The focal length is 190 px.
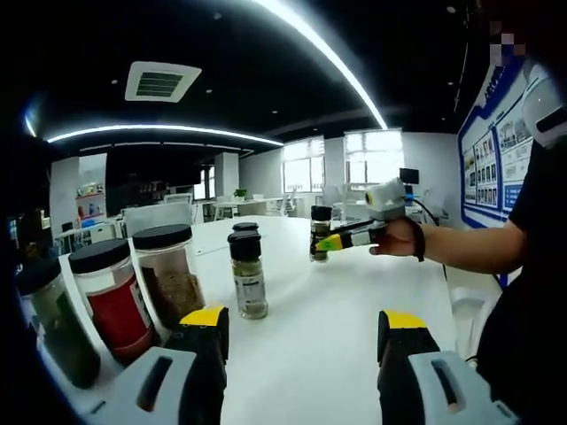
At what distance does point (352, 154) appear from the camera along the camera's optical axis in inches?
175.04

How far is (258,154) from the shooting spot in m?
6.21

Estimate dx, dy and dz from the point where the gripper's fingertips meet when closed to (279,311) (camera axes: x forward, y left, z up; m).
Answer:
(0.107, 0.021, -0.064)

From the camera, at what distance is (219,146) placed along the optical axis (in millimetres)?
5087

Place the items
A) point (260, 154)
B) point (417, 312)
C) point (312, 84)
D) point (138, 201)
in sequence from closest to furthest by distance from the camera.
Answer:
point (417, 312) < point (312, 84) < point (138, 201) < point (260, 154)

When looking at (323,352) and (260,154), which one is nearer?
(323,352)

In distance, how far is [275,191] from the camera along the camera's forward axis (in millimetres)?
6039

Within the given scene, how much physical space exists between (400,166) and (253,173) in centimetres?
480.3

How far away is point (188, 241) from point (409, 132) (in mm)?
4983

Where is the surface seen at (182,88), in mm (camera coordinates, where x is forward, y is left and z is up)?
(1595, 1514, 1813)

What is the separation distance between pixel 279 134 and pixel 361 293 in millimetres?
5285

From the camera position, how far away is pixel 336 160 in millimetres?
4692

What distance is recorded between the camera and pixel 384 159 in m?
4.05

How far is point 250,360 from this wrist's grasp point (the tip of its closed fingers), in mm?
93

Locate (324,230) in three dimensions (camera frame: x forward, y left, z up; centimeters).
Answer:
(34.0, -5.0, -0.9)

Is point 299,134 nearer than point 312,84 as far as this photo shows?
No

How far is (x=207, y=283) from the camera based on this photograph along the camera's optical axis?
303 mm

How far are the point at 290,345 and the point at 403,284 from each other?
0.22 m

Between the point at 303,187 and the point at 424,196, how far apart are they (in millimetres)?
3412

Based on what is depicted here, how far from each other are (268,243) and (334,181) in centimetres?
455.0

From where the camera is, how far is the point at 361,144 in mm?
4260

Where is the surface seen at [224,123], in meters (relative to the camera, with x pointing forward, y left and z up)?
(3.481, 1.613, 2.275)

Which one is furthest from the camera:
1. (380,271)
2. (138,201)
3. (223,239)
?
(138,201)

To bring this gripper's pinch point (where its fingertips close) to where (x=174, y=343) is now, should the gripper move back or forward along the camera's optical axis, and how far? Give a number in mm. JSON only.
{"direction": "back", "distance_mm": 65}

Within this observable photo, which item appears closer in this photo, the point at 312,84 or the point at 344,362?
the point at 344,362

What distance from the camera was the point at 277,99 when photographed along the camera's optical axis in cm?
277.9

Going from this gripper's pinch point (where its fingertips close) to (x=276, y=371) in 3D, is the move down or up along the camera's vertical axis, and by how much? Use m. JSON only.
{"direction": "down", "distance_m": 0.081}
